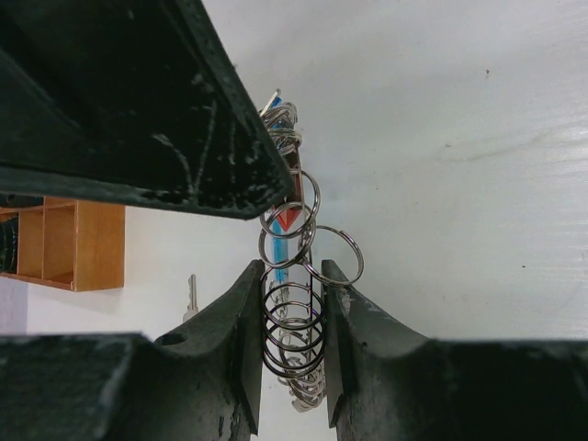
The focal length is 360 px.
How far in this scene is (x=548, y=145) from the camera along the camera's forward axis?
166 mm

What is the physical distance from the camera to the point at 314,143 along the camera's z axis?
24.4cm

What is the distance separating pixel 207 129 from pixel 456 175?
0.160 m

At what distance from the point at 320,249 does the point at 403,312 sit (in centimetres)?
6.6

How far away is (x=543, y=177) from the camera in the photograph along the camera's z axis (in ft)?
0.546

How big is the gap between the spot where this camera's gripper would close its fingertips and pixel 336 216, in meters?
0.089

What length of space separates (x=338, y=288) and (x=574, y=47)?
0.525ft

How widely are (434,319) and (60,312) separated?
496 millimetres

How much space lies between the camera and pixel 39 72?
0.049 metres

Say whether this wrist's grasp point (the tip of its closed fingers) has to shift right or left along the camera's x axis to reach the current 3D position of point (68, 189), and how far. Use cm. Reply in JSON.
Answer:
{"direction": "left", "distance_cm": 3.6}

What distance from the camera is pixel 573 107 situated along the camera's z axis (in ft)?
0.528

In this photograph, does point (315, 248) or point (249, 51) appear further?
point (249, 51)

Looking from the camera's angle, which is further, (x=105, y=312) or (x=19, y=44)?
(x=105, y=312)

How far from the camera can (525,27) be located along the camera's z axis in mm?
173

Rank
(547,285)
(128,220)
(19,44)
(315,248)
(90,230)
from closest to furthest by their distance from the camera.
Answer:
(19,44) < (547,285) < (315,248) < (90,230) < (128,220)

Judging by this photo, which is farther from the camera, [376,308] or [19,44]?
[376,308]

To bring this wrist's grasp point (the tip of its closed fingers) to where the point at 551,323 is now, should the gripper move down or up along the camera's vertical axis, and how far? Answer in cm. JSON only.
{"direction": "down", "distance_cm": 2.8}

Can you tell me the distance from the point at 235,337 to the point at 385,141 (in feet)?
0.555

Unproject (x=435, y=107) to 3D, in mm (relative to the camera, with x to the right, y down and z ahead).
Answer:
(75, -62, 197)

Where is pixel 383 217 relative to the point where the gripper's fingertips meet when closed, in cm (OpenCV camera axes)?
(5.2, -2.1, 6.3)

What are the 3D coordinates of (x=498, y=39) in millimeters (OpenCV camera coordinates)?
(101, -92, 180)

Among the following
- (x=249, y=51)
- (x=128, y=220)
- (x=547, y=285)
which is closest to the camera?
(x=547, y=285)

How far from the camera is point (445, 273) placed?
191mm

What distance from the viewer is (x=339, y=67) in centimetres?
23.5

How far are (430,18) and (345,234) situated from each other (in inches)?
5.21

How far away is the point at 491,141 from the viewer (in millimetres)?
180

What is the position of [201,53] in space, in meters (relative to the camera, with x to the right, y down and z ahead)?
(-0.016, -0.026, 0.057)
